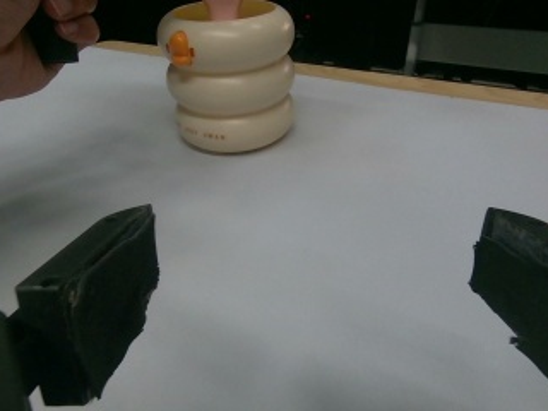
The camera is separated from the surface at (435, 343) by 16.7 cm.
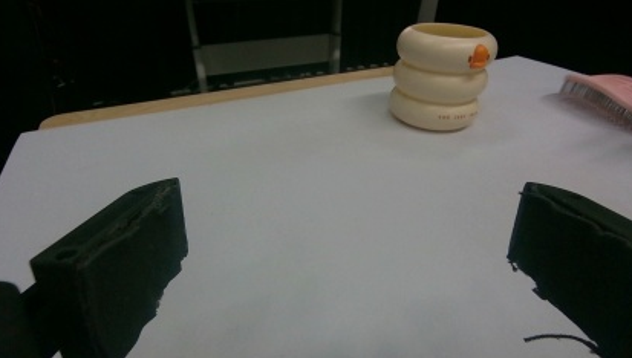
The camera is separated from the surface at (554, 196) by 7.8 cm.
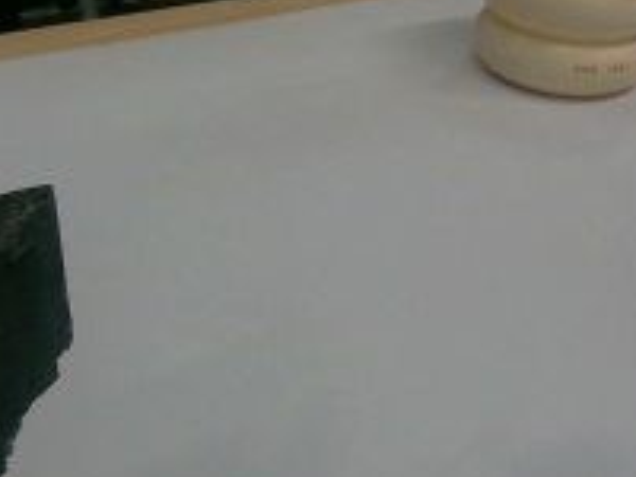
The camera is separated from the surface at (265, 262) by 26.6 cm.
